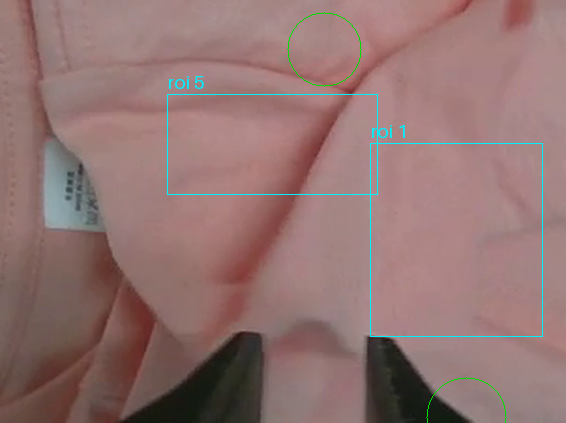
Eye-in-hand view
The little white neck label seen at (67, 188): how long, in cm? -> 2.0 cm
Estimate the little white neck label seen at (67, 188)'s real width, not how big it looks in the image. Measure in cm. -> 1.2 cm
